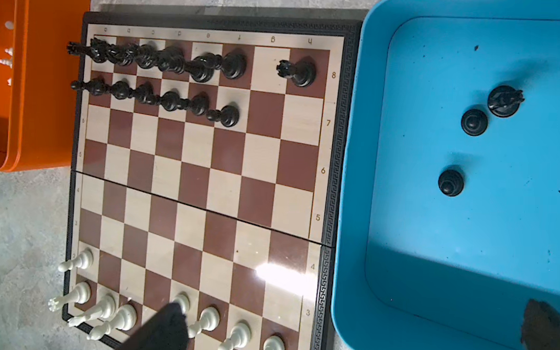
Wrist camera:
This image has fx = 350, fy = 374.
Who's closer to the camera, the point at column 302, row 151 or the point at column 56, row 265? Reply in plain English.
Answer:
The point at column 302, row 151 is closer.
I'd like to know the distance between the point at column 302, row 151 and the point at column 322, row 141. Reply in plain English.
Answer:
The distance is about 0.017 meters.
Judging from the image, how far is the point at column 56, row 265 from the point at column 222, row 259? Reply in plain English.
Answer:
Roughly 0.245 meters in a straight line.
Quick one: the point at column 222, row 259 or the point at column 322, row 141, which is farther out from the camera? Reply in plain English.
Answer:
I think the point at column 222, row 259.
